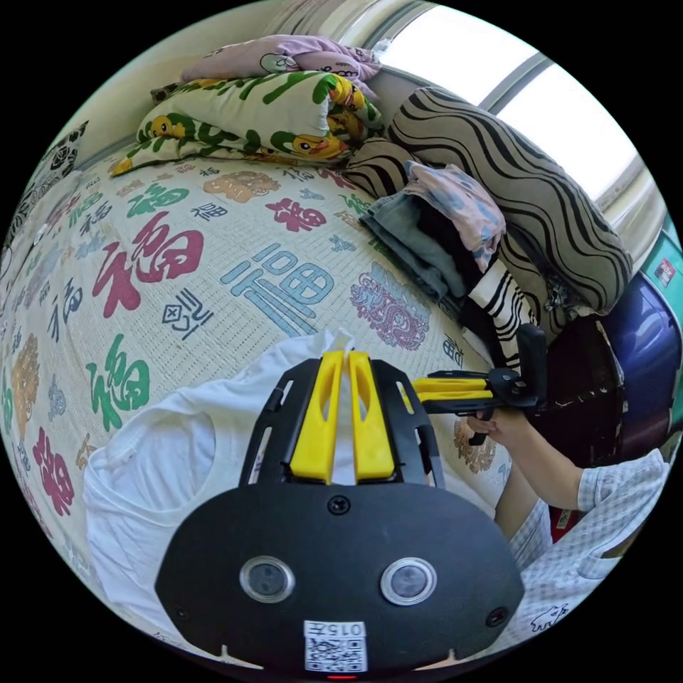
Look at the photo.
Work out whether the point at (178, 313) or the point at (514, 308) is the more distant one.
The point at (514, 308).
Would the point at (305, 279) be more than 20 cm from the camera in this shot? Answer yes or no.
Yes.
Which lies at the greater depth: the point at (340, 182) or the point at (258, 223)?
The point at (340, 182).
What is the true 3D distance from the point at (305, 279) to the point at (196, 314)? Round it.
18 cm.
